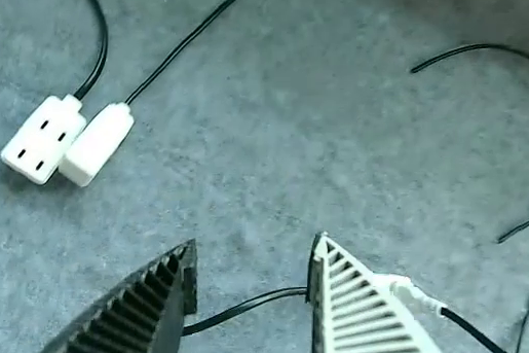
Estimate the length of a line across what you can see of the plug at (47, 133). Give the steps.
Real size ≈ 5.6 cm
Edge pixels: (19, 172), (75, 97)
Size in the image = √((75 − 19)² + (172 − 97)²) = 94 px
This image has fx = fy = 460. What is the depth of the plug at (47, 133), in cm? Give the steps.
Distance = focal length × real size / size in the image = 460 × 5.6 / 94 = 27.4 cm
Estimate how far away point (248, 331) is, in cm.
30.6
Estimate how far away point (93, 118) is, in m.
0.304
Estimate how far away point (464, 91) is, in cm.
37.4
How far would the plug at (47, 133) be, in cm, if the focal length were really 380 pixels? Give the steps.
Distance = focal length × real size / size in the image = 380 × 5.6 / 94 = 22.6 cm
